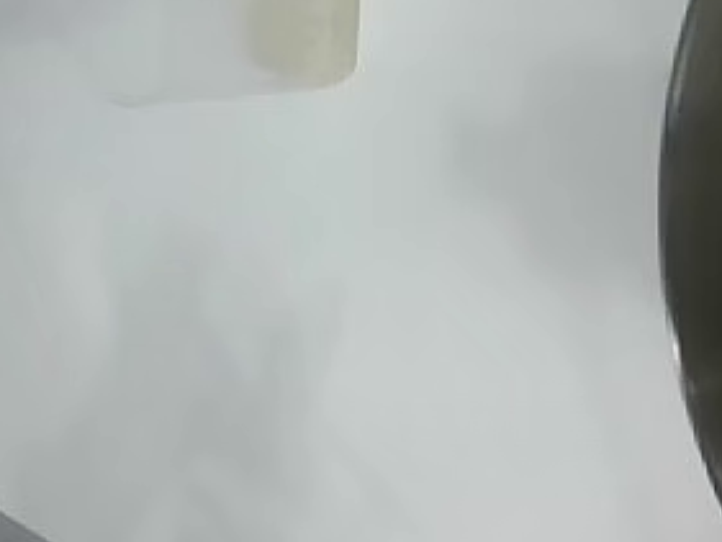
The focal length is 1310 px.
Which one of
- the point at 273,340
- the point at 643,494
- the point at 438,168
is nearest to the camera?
the point at 643,494

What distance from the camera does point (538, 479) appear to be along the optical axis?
340 mm

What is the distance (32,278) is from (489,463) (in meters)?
0.251

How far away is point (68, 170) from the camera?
51.5cm

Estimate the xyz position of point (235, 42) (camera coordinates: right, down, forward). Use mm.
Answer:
(-37, -67, 393)

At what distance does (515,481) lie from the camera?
0.346 meters

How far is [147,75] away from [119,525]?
6.59 inches

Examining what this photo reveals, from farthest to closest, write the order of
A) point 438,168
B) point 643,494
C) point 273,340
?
point 273,340 → point 438,168 → point 643,494

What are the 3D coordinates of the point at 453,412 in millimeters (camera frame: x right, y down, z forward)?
(26, 39, 363)

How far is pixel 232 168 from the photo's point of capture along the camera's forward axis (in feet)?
1.431

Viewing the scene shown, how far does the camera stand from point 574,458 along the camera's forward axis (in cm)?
33.1

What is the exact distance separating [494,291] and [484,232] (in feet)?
0.054

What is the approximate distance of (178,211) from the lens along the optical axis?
0.459 metres

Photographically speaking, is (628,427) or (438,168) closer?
(628,427)

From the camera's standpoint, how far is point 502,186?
1.148 feet

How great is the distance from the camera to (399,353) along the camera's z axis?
1.241ft

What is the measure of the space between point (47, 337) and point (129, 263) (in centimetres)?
6.7

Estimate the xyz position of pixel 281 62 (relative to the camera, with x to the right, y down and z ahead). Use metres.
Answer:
(-0.023, -0.061, 0.388)

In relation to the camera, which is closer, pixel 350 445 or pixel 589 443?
pixel 589 443

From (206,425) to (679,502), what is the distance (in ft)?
0.620

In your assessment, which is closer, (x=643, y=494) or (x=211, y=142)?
(x=643, y=494)

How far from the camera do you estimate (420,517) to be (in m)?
0.372

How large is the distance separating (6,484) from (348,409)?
0.219m
